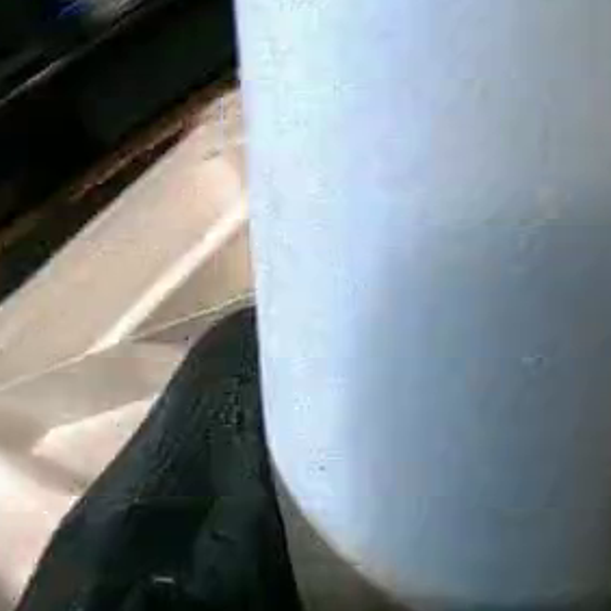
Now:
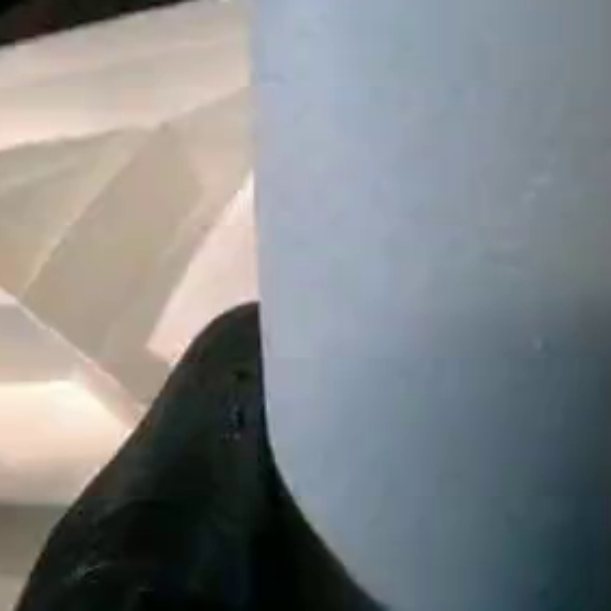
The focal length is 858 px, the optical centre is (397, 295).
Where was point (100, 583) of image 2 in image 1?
on the gripper
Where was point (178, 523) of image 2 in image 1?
on the gripper
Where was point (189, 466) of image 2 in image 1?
on the gripper
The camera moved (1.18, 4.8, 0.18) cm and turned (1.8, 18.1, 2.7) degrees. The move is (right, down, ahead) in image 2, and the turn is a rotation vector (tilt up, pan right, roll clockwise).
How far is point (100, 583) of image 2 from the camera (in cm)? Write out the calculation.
Same point in image 1: it moves with the camera, so can't triangulate
Depth: about 5.3 cm
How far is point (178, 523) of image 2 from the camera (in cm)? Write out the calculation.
Same point in image 1: it moves with the camera, so can't triangulate
Depth: about 5.9 cm
